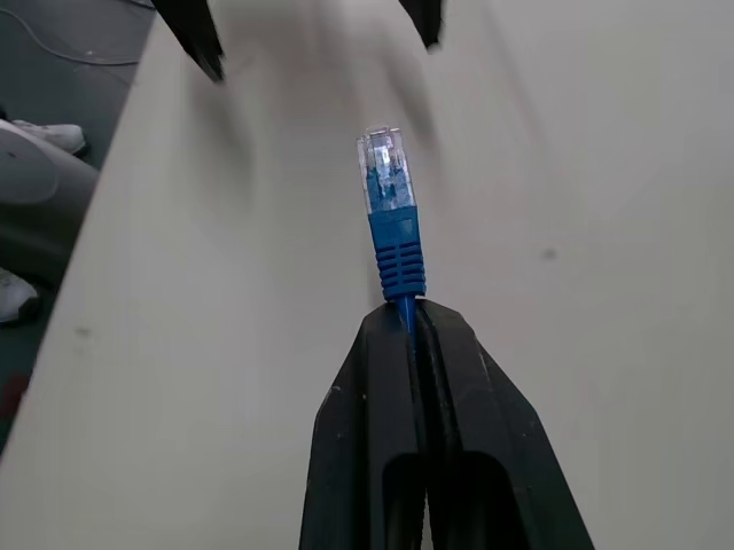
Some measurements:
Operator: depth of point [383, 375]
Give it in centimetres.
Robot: Point [383, 375] sits about 6.8 cm away.
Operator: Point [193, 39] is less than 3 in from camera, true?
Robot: No
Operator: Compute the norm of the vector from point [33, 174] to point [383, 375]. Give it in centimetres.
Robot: Best guess: 34.1 cm.
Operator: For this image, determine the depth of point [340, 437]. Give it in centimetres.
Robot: 6.3 cm, roughly.
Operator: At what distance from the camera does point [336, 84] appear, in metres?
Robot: Looks like 0.202 m.
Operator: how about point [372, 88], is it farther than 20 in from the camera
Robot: No
